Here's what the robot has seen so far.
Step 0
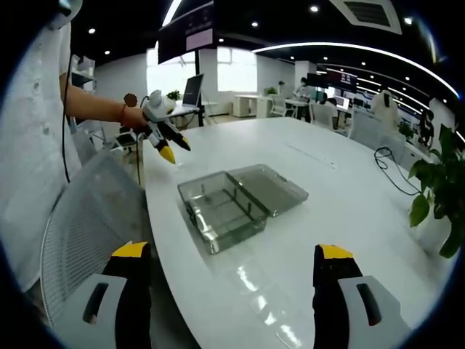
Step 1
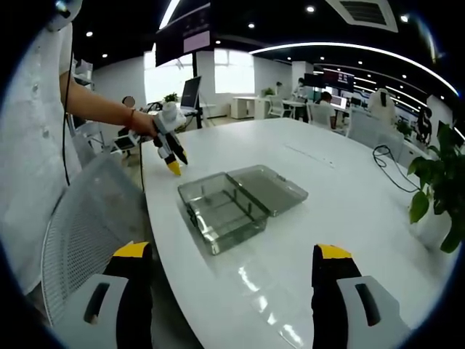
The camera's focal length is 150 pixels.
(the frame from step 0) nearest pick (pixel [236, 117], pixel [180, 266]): pixel [180, 266]
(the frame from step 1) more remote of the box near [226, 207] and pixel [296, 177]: pixel [296, 177]
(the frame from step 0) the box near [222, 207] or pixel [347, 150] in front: the box near [222, 207]
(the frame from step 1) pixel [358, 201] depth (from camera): 306mm
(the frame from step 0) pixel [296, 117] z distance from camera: 3315mm
